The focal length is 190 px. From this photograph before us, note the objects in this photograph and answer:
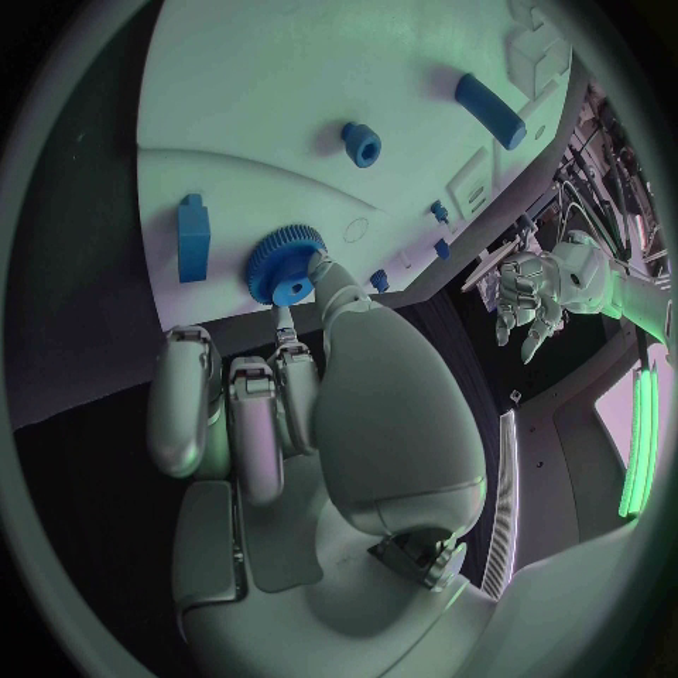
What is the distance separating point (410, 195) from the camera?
0.125 m

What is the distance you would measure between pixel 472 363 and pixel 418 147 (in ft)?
8.050

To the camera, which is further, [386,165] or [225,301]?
[225,301]

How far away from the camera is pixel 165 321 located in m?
0.103

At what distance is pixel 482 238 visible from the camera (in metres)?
0.371

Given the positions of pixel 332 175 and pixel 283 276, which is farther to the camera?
pixel 283 276

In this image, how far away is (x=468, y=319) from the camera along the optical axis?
220.6cm

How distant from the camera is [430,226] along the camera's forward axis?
0.199 metres

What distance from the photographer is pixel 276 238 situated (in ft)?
0.330

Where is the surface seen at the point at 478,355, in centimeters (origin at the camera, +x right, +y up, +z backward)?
(194.9, -17.7, -212.7)

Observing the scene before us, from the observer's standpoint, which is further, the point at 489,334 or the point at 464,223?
the point at 489,334

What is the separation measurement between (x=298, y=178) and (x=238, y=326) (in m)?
0.124

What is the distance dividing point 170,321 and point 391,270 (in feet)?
0.842

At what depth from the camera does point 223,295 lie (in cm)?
12.2

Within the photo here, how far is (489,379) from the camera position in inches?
79.69

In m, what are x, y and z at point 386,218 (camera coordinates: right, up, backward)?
(0.045, 0.084, -0.148)

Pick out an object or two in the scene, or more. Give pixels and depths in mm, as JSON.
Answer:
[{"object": "small blue bushing", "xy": [362, 144], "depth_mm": 57}, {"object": "blue block", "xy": [194, 238], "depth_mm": 54}, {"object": "gear", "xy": [283, 266], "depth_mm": 110}]
